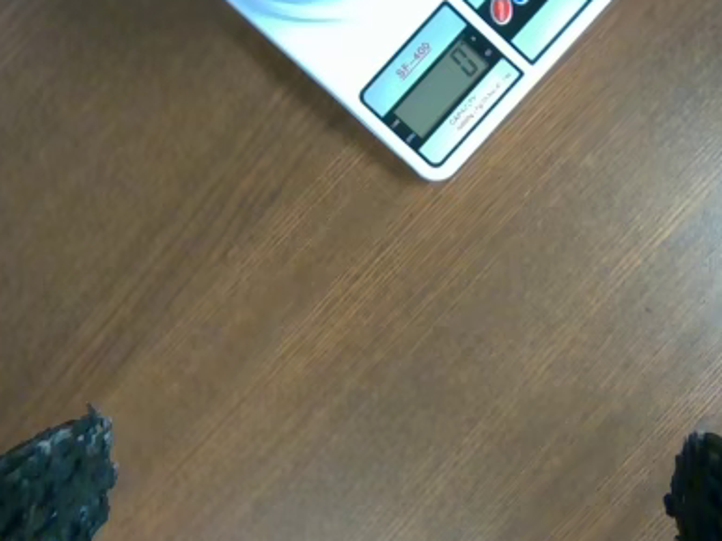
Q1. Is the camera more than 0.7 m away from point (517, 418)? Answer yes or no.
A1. No

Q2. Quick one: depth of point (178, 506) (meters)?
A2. From the lens, point (178, 506) is about 0.334 m away.

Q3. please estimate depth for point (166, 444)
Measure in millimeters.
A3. Relative to the camera, point (166, 444) sits at a depth of 335 mm.

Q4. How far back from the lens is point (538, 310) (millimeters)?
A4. The distance from the camera to point (538, 310) is 315 mm.

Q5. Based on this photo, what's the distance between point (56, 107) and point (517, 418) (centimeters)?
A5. As the crow flies, point (56, 107) to point (517, 418) is 30.5 cm.

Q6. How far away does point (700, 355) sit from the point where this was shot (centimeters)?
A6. The estimated depth of point (700, 355) from the camera is 30.6 cm.

